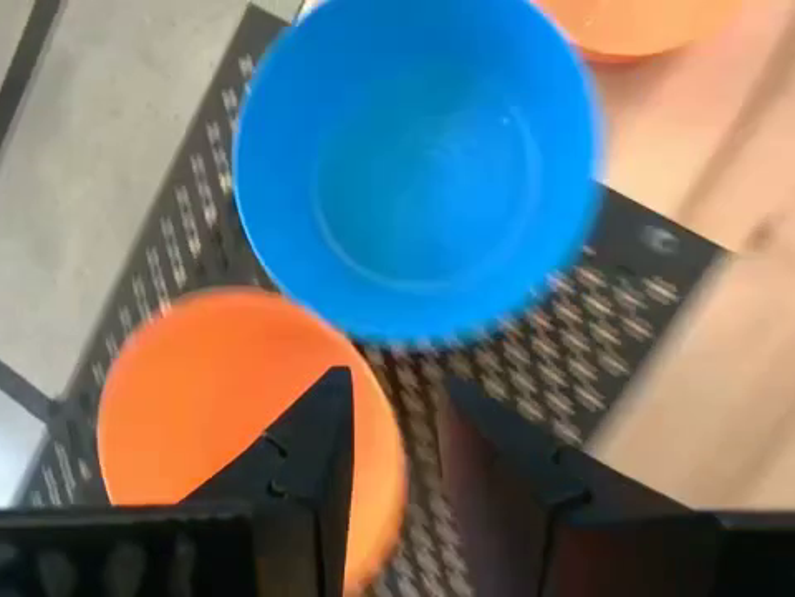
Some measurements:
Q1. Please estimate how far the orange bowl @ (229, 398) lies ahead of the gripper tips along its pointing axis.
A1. 0.09 m

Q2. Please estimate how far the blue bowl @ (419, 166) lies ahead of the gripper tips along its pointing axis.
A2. 0.11 m

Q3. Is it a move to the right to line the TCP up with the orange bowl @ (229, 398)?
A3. No

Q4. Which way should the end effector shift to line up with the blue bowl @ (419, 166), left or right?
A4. Right

